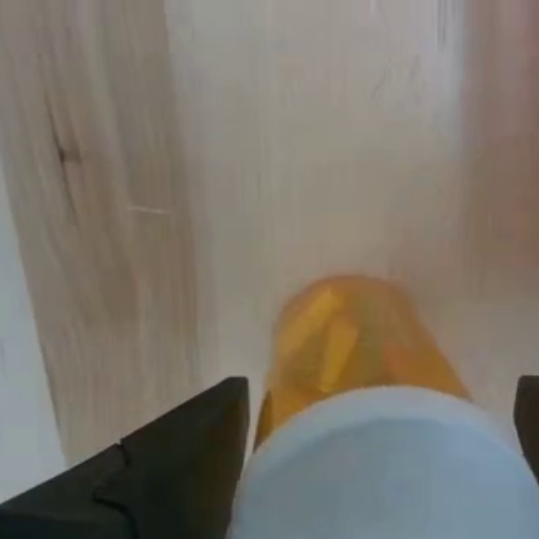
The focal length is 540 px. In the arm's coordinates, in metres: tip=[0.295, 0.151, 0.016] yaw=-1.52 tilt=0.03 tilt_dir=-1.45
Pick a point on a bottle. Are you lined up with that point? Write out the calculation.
Bottle: pixel (371, 438)
Going straight down, the gripper lands at: (385, 394)
Gap right in the image ≈ -0.007 m
Gap up in the image ≈ 0.015 m (measured parallel to the ground, though from here the point appears below the landing spot)
Image right, in the arm's axes = (cos(yaw), sin(yaw)) = (cos(-1.52), sin(-1.52)) = (0.051, -0.999)
Image up, in the arm's axes = (-sin(yaw), cos(yaw)) = (0.999, 0.051)
Move = gap right · image right + gap up · image up = -0.007 · (0.051, -0.999) + 0.015 · (0.999, 0.051) = (0.015, 0.008) m
New position = tip + move = (0.295, 0.151) + (0.015, 0.008) = (0.310, 0.159) m
Distance to move = √(0.015² + 0.008²) = 0.017 m
Lined up (within 0.02 m)? 0.017 < 0.02, so yes
